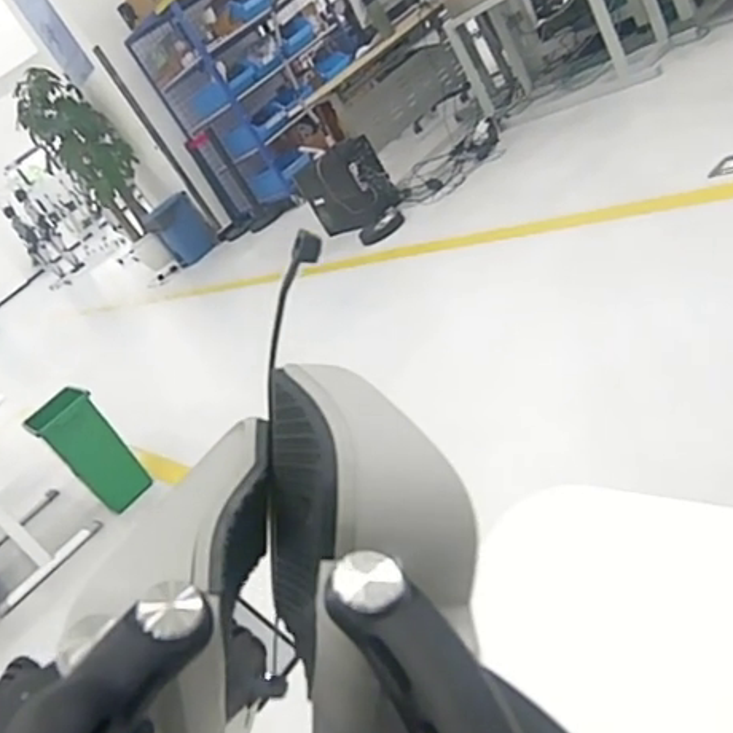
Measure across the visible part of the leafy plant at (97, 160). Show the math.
Actual size: about 128.5 cm
Endpoints: (17, 85), (143, 203)
Apparent size = sqrt((143 - 17)^2 + (203 - 85)^2) = 173 px
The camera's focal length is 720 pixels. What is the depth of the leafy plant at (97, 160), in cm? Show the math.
Distance = focal length * actual size / apparent size = 720 * 128.5 / 173 = 534.8 cm
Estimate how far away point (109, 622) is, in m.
0.09
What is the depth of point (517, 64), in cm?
385.8
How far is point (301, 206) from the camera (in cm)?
496.7
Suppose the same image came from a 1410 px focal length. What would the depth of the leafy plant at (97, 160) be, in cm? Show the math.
Distance = focal length * actual size / apparent size = 1410 * 128.5 / 173 = 1047.3 cm
